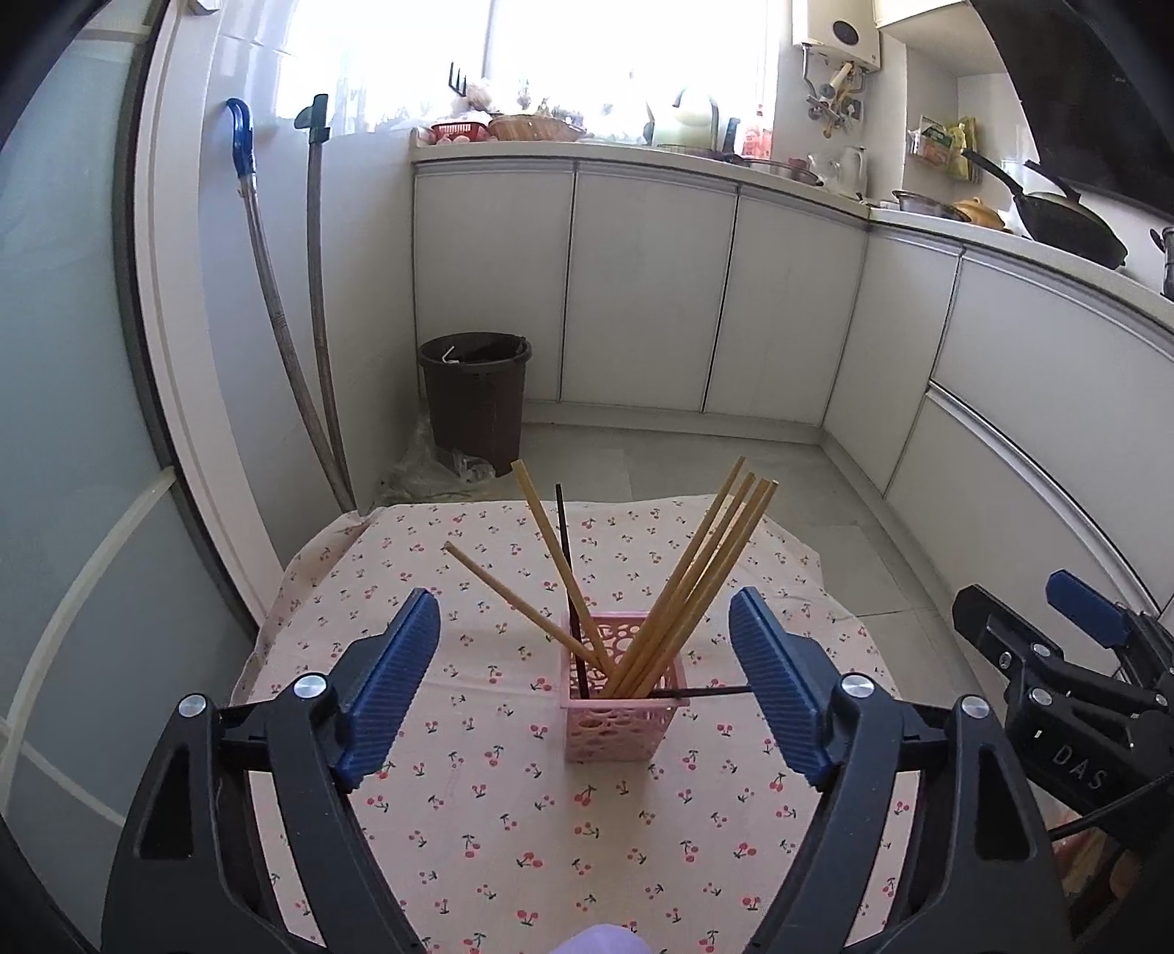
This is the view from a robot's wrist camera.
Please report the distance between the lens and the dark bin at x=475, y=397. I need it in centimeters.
91.5 cm
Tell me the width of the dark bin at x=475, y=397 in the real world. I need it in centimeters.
22.0 cm
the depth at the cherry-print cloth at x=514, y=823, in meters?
0.247 m
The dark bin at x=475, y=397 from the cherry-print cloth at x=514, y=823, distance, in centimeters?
80.5 cm
